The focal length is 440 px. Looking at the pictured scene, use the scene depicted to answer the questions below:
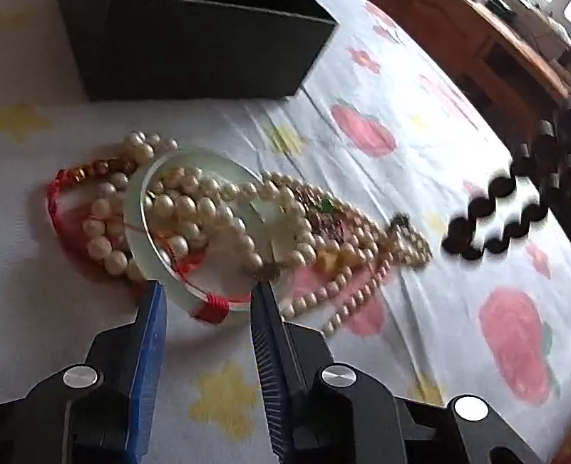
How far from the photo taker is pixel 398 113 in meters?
0.316

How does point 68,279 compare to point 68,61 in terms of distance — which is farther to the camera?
point 68,61

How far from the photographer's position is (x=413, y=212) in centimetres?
24.7

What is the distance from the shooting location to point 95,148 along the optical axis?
6.52 inches

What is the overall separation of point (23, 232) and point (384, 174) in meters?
0.197

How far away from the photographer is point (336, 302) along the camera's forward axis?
0.182m

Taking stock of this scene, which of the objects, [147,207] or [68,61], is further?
[68,61]

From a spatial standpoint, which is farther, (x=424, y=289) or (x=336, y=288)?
(x=424, y=289)

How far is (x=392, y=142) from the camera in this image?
0.929 ft

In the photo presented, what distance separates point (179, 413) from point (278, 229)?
0.082 meters

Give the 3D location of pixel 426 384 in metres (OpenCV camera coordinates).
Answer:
(0.064, 0.067, 0.179)

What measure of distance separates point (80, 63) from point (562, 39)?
65.89 inches

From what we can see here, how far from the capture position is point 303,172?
0.721 ft

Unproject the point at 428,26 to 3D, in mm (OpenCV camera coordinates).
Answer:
(509, -667, 1311)

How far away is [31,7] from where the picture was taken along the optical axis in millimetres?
198

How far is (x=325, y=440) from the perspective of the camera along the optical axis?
7.2 centimetres

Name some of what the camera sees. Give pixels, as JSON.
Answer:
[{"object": "pale green bangle", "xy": [197, 227]}]

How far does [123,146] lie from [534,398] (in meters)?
0.251
